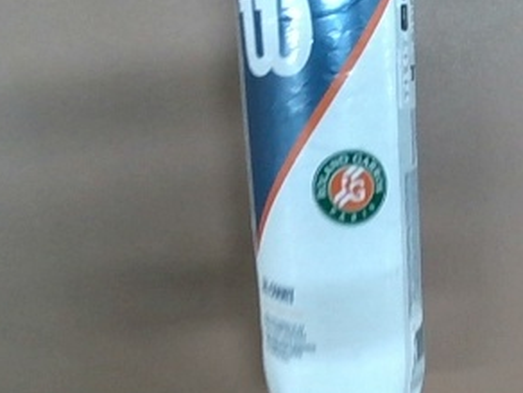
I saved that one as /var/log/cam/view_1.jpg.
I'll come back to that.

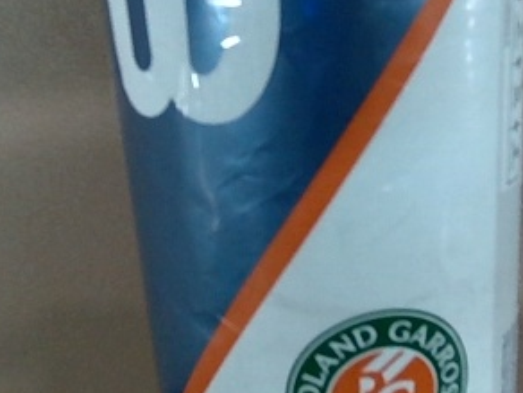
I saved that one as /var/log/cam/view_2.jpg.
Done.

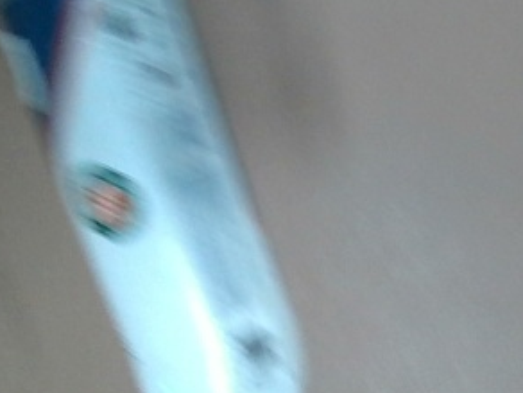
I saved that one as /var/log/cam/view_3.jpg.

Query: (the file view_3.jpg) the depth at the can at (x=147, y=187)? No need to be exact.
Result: The depth is 296 millimeters.
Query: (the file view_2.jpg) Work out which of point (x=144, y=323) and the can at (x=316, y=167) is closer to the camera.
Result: The closer one is the can at (x=316, y=167).
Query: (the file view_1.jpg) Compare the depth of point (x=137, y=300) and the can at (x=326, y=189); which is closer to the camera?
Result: The can at (x=326, y=189), by the look of it.
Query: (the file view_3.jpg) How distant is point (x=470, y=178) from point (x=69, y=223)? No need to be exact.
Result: About 203 millimeters apart.
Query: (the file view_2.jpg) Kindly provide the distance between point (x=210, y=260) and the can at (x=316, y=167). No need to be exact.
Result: Looks like 22 millimeters.
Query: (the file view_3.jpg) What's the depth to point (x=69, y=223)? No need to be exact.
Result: The depth is 358 millimeters.
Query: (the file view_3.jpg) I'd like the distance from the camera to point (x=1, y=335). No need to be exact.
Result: 369 millimeters, roughly.
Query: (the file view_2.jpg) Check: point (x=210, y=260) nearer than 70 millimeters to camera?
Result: no
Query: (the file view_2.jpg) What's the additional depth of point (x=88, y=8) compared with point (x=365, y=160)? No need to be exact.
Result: Looks like 67 millimeters.
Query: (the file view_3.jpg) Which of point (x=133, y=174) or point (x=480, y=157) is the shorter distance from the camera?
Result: That would be point (x=133, y=174).
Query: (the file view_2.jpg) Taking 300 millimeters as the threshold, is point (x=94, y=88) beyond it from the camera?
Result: no
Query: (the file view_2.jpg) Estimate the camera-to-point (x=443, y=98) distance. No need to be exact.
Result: Its depth is about 93 millimeters.
